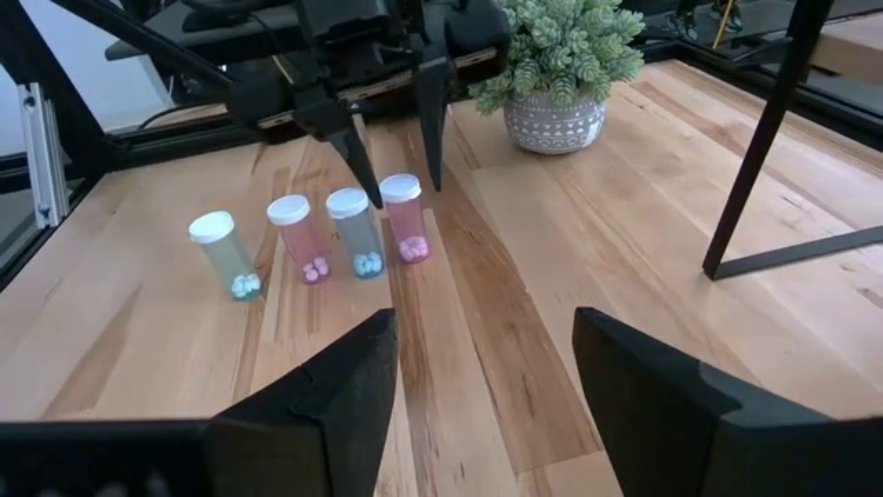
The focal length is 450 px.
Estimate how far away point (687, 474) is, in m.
0.065
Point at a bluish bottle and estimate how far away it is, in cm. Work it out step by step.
Pixel: (356, 231)
Endpoints: (342, 188), (371, 276)
Span in pixels = √((371 - 342)² + (276 - 188)²) = 93 px
True span ≈ 6.4 cm
Depth = focal length · true span / span in pixels = 450 · 6.4 / 93 = 31.0 cm
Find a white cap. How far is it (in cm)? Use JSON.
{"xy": [400, 188], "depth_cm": 29.5}
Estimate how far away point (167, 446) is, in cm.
3.5
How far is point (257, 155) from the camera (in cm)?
50.9
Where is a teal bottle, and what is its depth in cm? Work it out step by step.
Pixel: (226, 254)
Endpoints: (204, 214), (247, 300)
Span in pixels = √((247 - 204)² + (300 - 214)²) = 96 px
True span ≈ 6.7 cm
Depth = focal length · true span / span in pixels = 450 · 6.7 / 96 = 31.4 cm
